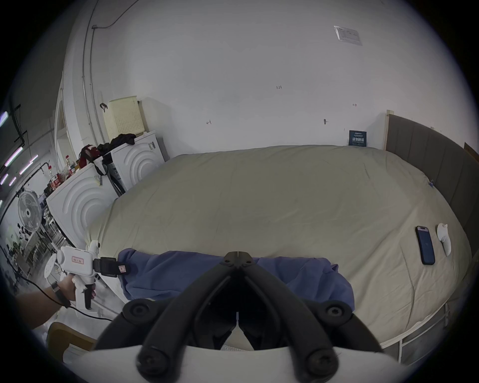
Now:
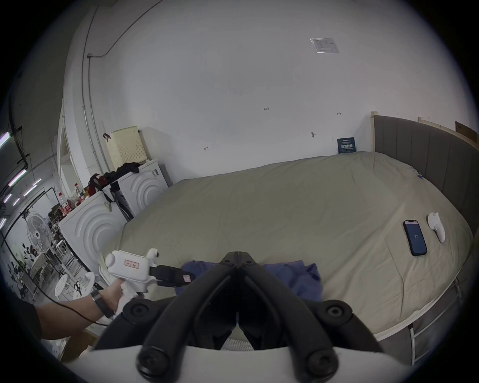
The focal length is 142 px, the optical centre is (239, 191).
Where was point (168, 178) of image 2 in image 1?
[165, 152]
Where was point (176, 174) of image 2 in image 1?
[173, 148]
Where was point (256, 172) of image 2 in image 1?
[261, 153]
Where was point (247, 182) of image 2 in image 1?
[252, 162]
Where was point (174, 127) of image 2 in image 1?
[176, 99]
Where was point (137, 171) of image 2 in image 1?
[132, 143]
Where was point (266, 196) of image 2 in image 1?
[273, 179]
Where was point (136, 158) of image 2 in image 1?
[133, 130]
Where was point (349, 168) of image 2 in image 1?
[361, 162]
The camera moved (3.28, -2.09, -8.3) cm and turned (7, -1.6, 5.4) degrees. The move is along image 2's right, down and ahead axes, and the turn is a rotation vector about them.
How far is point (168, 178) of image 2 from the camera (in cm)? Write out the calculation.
In image 1: (165, 152)
Lens distortion: too large to triangulate
Depth by eye ≈ 161.5 cm
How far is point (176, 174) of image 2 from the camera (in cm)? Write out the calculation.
In image 1: (173, 148)
Lens distortion: too large to triangulate
Depth by eye ≈ 154.9 cm
